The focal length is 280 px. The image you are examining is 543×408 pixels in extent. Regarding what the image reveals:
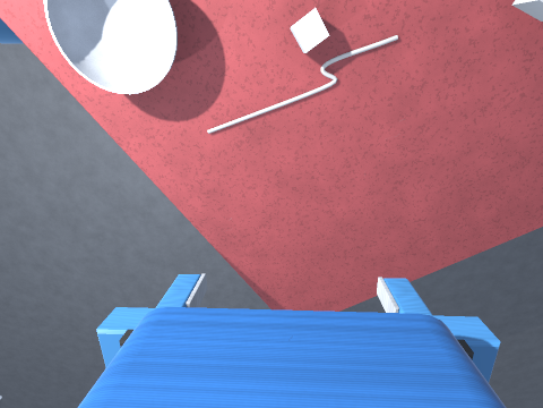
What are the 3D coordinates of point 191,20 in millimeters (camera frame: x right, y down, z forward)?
(-92, -211, 328)

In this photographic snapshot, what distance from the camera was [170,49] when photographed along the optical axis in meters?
0.326

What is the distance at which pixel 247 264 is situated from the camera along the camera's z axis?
1.647 feet

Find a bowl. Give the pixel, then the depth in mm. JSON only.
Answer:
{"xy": [115, 41], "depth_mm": 336}

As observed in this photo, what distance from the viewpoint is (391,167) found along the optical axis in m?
0.410

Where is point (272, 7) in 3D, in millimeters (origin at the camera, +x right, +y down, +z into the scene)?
(1, -222, 321)

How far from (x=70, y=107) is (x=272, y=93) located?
1.088 metres

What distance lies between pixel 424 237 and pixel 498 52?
0.272 metres

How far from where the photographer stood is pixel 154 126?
38.7 cm

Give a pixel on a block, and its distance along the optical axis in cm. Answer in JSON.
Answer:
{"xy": [309, 31], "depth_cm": 30.5}

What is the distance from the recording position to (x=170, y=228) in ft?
4.459

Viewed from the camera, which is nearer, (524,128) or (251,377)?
(251,377)

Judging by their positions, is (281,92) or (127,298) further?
(127,298)

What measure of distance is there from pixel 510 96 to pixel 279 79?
0.299 meters

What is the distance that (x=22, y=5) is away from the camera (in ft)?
1.062

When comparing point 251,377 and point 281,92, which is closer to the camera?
point 251,377

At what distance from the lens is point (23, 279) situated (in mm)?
1529

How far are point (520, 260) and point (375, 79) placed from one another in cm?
162.2

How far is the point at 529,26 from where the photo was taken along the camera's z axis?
1.066 feet
